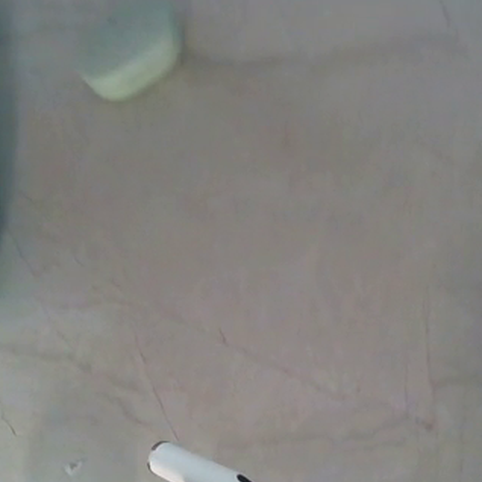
The camera is separated from the mint case by 31.0 centimetres.
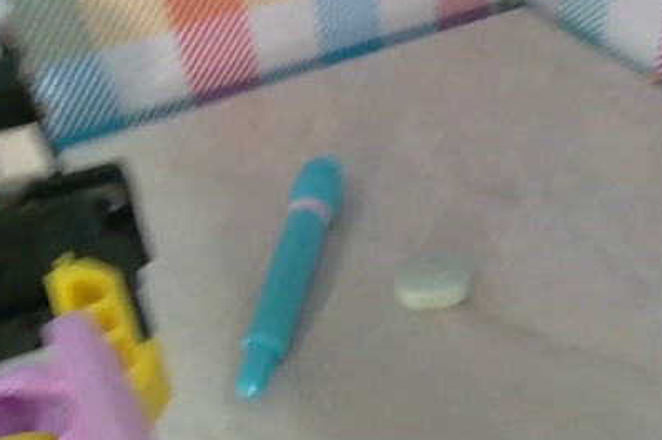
The camera is separated from the teal pen by 50.2 centimetres.
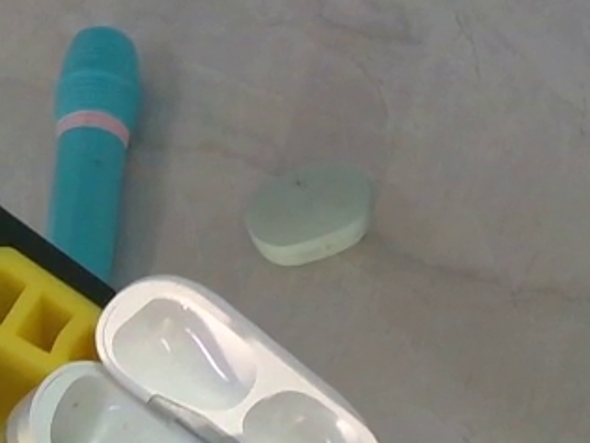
The camera is separated from the open case seen at (180, 415) by 13.1 centimetres.
